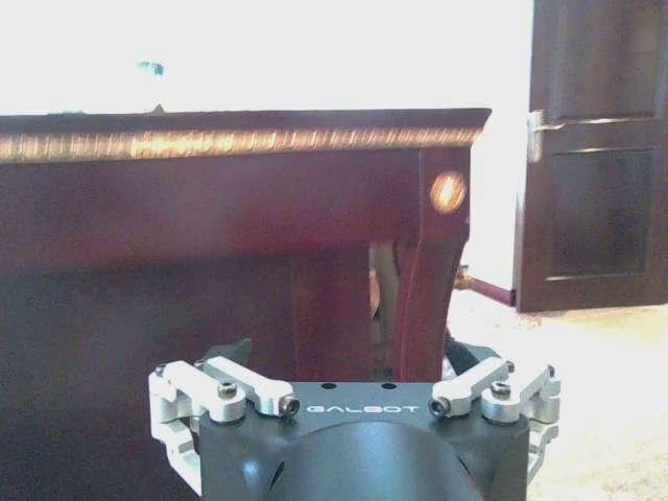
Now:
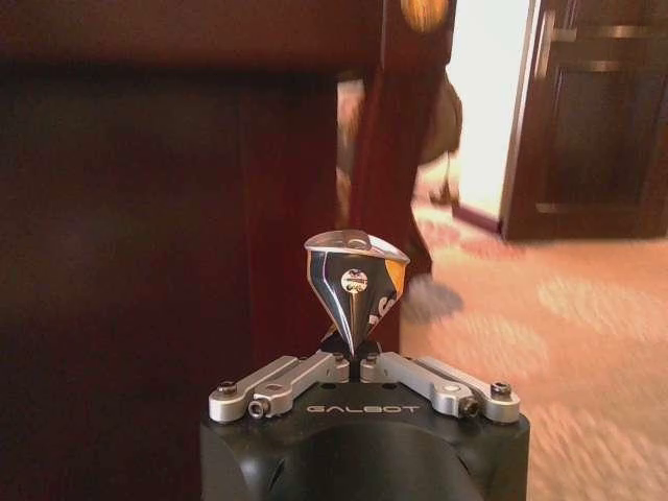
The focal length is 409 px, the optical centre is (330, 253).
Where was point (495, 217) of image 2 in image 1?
[507, 288]
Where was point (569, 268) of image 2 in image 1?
[584, 338]
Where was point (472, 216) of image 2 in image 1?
[485, 290]
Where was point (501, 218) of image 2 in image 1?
[513, 289]
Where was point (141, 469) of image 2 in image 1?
out of view
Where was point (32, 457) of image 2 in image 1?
out of view
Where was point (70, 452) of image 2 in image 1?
out of view
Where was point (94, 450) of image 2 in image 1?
out of view
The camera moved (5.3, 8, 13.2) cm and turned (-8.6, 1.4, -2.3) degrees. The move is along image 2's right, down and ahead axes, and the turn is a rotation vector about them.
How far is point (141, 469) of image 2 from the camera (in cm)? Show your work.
In image 1: out of view, so can't triangulate
Depth by eye ≈ 66.9 cm
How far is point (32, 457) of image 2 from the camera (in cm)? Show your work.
In image 1: out of view, so can't triangulate
Depth by eye ≈ 69.2 cm
